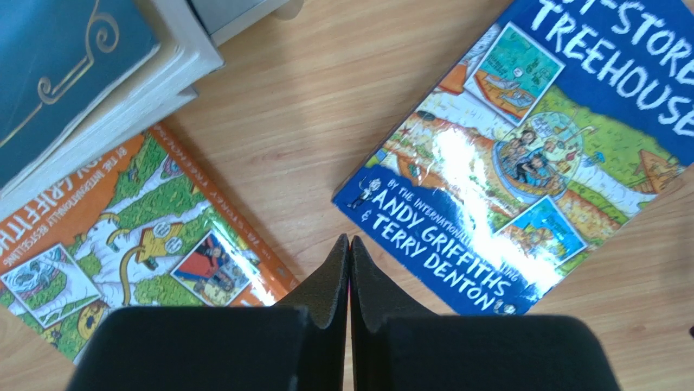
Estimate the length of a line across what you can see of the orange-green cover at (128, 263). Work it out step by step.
Actual span ~ 13.7 cm
Edge pixels: (27, 324), (230, 204)
Span in the image = sqrt((230 - 27)**2 + (324 - 204)**2) = 236 px
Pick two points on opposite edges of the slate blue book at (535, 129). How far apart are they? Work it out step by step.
Actual span ~ 13.2 cm
Edge pixels: (460, 58), (630, 219)
Span in the image = sqrt((630 - 460)**2 + (219 - 58)**2) = 234 px
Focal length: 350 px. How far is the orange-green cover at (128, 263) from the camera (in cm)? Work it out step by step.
Distance = focal length * actual span / span in the image = 350 * 13.7 / 236 = 20.3 cm
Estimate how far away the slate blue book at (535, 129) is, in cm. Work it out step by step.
Distance = focal length * actual span / span in the image = 350 * 13.2 / 234 = 19.7 cm
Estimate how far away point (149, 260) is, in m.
0.206
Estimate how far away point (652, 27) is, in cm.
17.7
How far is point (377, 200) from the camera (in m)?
0.200
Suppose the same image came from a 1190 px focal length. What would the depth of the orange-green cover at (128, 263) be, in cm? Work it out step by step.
Distance = focal length * actual span / span in the image = 1190 * 13.7 / 236 = 69.1 cm
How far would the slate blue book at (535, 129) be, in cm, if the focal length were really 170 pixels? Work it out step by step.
Distance = focal length * actual span / span in the image = 170 * 13.2 / 234 = 9.6 cm
